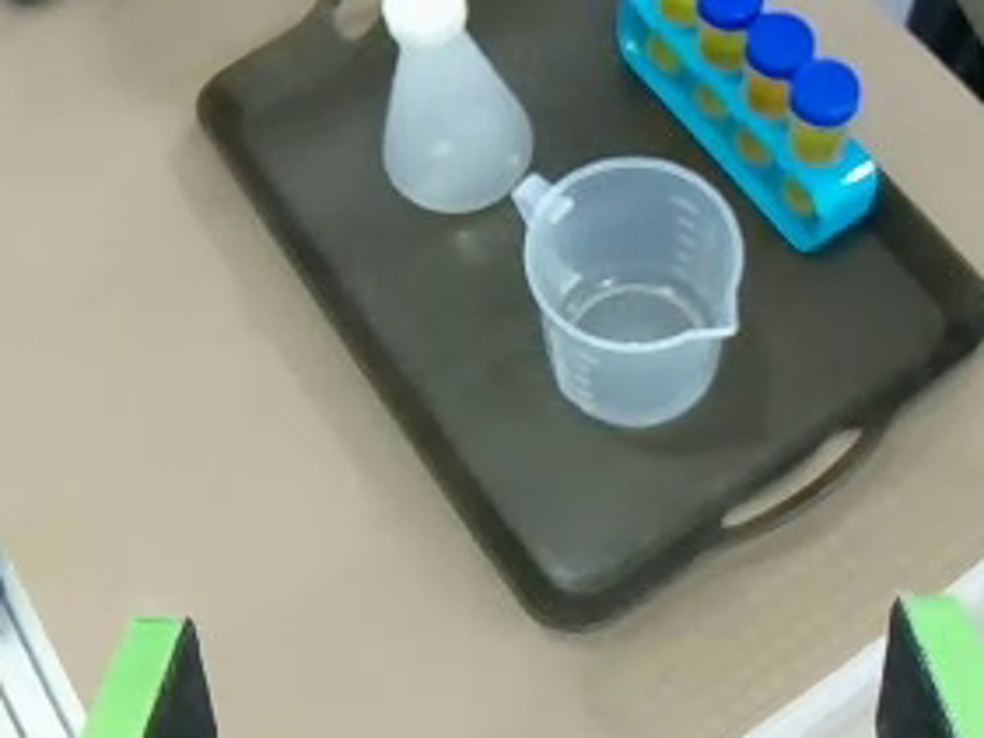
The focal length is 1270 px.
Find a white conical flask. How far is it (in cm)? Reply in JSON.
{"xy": [460, 131], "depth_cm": 65.0}
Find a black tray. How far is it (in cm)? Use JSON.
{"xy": [590, 512], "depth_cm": 61.9}
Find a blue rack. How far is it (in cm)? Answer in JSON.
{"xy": [810, 201], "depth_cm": 62.7}
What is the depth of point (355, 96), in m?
0.744
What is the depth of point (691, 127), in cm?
70.4
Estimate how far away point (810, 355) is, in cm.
64.7
